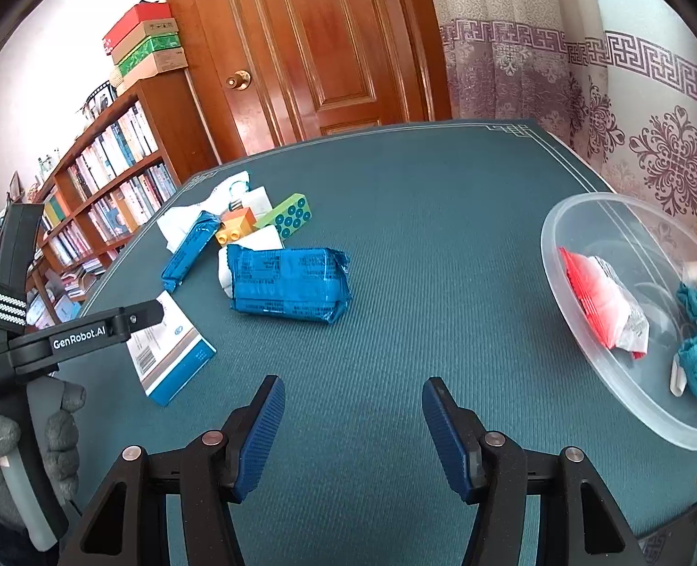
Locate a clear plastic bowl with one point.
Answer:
(582, 212)

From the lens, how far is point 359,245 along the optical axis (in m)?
0.248

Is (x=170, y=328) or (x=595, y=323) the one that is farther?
(x=170, y=328)

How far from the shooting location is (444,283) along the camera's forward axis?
19.6cm

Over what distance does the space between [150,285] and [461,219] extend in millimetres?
358

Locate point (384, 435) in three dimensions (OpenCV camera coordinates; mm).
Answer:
(18, 77, 132)

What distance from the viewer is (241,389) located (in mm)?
172

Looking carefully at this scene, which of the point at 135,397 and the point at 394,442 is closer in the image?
the point at 394,442

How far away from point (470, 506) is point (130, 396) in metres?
0.262

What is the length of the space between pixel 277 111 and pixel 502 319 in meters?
0.934

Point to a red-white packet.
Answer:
(605, 302)

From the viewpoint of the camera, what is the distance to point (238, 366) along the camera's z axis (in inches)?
7.30

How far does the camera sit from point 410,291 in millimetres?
198

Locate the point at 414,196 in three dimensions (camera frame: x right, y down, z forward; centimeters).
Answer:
(6.8, -9.0, 28.7)

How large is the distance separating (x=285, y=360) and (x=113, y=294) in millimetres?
337

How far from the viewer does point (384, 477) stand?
0.381 ft

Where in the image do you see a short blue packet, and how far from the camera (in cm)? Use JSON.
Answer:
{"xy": [287, 285], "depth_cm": 19.1}

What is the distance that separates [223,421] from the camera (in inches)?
6.15

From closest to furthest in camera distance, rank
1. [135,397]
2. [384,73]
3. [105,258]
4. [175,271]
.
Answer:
[135,397] < [175,271] < [384,73] < [105,258]

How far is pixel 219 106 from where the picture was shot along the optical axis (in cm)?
80.6
